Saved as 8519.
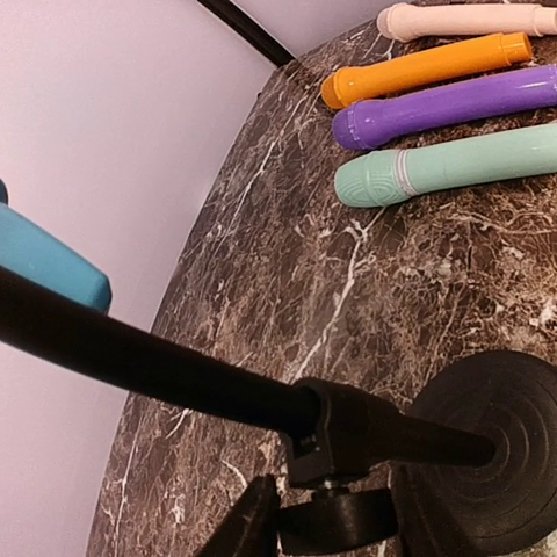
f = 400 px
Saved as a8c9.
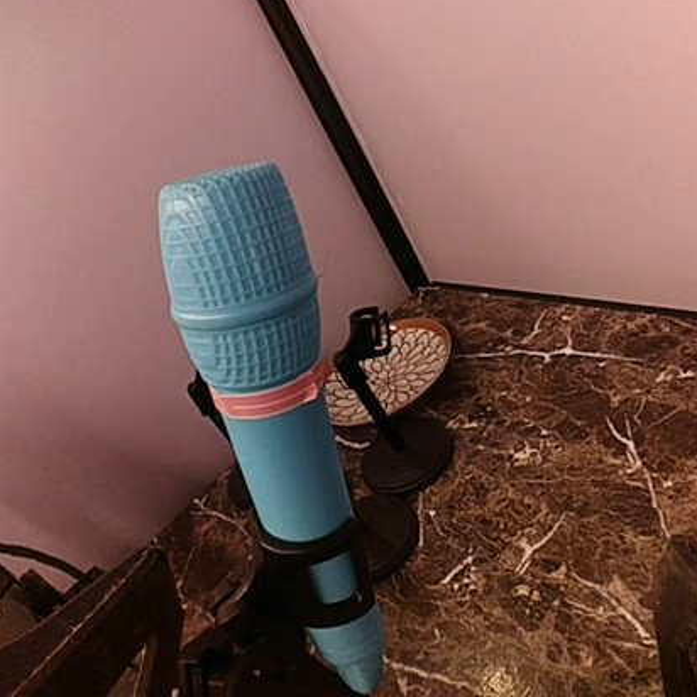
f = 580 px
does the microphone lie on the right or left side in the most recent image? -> left
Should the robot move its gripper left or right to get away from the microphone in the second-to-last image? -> left
